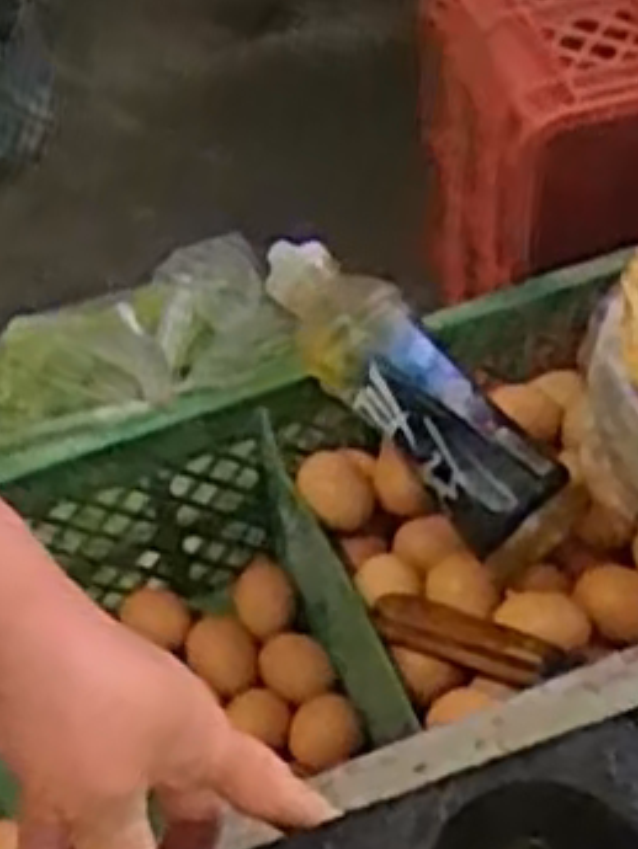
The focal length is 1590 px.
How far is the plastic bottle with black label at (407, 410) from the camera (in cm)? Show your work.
Opposite edges: (270, 249), (550, 543)
Real size ≈ 22.8 cm
Size in the image = √((550 - 270)² + (543 - 249)²) = 406 px
Depth = focal length × real size / size in the image = 1590 × 22.8 / 406 = 89.3 cm
